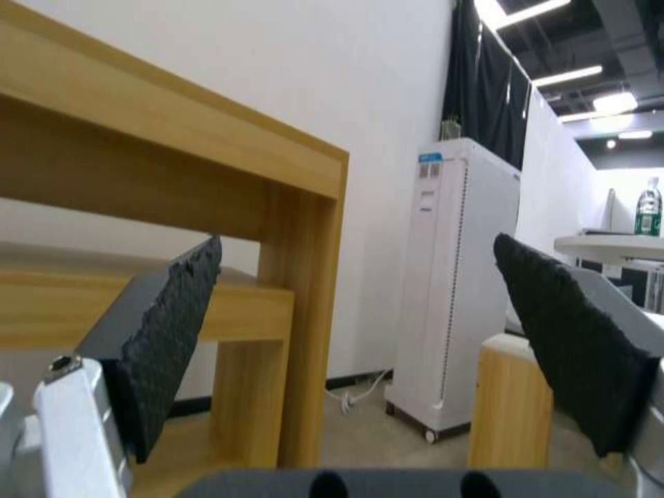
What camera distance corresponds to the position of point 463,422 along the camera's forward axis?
1.408 meters

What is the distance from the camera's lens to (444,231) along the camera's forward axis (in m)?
1.307

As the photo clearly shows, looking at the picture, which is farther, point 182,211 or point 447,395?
point 447,395

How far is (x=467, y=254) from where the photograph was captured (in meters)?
1.282

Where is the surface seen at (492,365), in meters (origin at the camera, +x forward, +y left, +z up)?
(1.065, -0.512, -0.286)

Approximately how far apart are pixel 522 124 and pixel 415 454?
8.061ft

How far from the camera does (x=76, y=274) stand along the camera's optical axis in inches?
20.53

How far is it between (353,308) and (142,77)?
4.557 feet

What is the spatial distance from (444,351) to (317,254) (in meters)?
0.706

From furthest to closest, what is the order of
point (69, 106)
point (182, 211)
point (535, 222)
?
point (535, 222) > point (182, 211) > point (69, 106)

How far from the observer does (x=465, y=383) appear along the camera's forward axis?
1381 millimetres

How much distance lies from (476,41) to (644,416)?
8.506 feet

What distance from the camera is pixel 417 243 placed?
141.0 cm

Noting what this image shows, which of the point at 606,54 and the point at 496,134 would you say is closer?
the point at 496,134

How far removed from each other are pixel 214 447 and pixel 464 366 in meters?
0.975

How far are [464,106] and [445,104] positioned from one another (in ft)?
0.470

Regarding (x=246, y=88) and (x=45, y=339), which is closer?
(x=45, y=339)

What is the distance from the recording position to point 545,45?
5059 millimetres

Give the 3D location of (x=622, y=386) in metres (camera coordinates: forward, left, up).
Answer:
(0.073, -0.064, -0.023)

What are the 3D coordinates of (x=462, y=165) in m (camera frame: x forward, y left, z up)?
(1.358, -0.529, 0.247)

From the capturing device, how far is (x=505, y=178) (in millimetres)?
1515

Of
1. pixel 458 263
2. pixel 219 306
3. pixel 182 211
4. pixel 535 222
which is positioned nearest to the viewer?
pixel 219 306

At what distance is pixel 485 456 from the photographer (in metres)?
1.058
